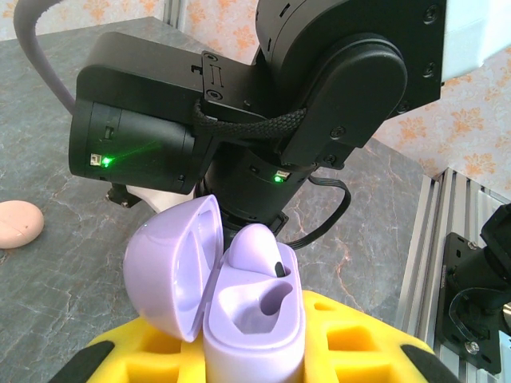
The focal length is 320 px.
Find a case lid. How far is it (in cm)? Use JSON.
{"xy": [172, 254], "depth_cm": 6.1}
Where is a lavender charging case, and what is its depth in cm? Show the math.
Location: (184, 286)
Opposite edges: (127, 289), (301, 289)
Span in the image = 301 - 127 = 174 px
True span ≈ 3.8 cm
Depth = focal length × true span / span in the image = 320 × 3.8 / 174 = 7.0 cm
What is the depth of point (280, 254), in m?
0.086
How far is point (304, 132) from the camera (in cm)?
12.8
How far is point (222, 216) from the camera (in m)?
0.195
